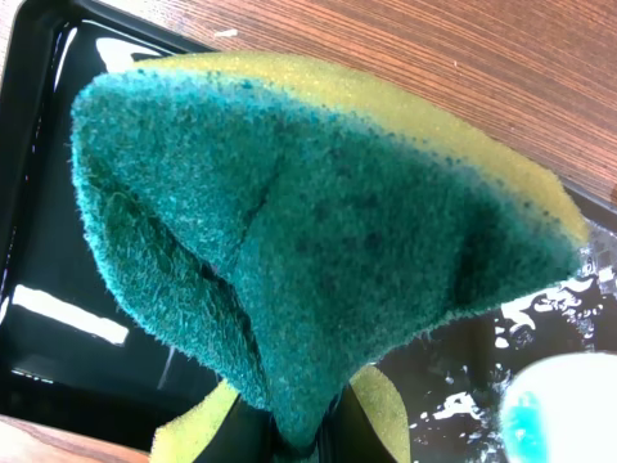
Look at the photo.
* **which nearer the surface at (579, 106) or the surface at (352, 441):** The surface at (352, 441)
* **sensor-to-surface at (163, 27) distance:** 10.2 inches
* **line length the surface at (163, 27) to the surface at (435, 266):** 10.3 inches
* **the surface at (288, 392) z distance from camera:** 2.8 inches
* **the surface at (435, 266) depth (from camera):** 2.4 inches
* **the surface at (194, 323) camera range:** 2.7 inches
* **camera-to-surface at (162, 277) distance:** 2.6 inches
* **measured distance the surface at (194, 323) to the surface at (352, 441):** 1.2 inches
